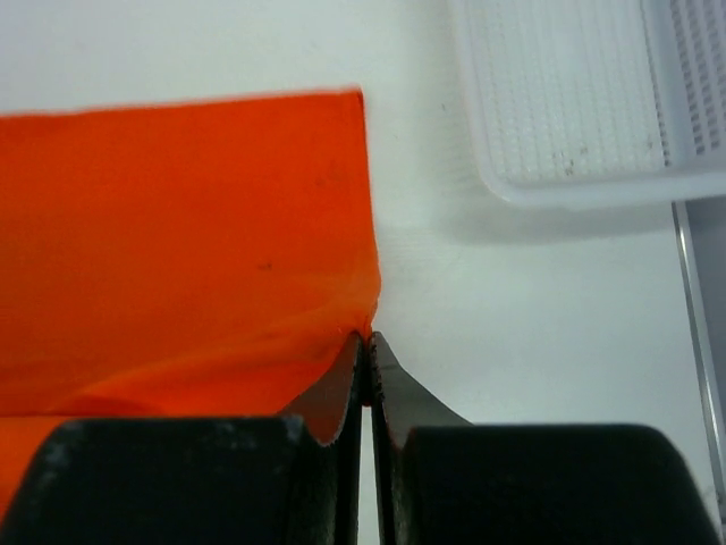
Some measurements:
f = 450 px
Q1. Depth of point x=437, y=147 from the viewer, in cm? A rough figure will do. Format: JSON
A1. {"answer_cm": 42}

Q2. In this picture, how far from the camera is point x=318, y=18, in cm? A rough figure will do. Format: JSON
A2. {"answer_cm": 43}

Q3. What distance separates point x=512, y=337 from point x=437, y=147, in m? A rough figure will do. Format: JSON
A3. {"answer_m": 0.19}

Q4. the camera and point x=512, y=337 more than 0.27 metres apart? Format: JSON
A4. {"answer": true}

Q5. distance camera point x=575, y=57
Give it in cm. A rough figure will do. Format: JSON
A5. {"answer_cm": 43}

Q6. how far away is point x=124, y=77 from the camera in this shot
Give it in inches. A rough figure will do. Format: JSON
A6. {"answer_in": 17}

